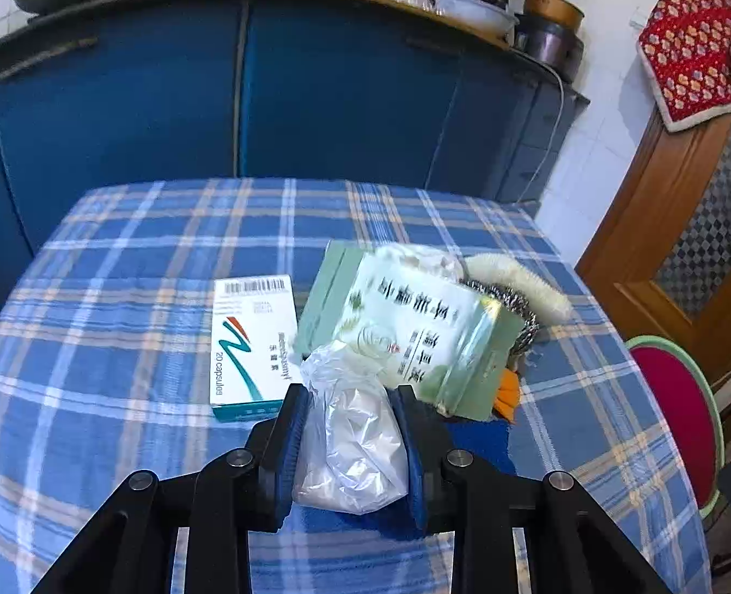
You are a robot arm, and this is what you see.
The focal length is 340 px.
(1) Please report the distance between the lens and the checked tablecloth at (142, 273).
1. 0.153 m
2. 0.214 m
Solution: 2. 0.214 m
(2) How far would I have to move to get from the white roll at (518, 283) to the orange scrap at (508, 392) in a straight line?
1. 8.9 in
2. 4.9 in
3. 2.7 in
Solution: 3. 2.7 in
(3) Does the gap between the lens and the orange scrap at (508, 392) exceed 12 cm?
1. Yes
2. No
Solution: 1. Yes
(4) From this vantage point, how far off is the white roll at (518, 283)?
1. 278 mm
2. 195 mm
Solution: 2. 195 mm
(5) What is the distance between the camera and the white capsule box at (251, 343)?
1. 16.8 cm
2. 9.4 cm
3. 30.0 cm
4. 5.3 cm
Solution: 1. 16.8 cm
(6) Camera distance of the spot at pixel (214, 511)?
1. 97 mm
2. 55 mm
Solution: 2. 55 mm
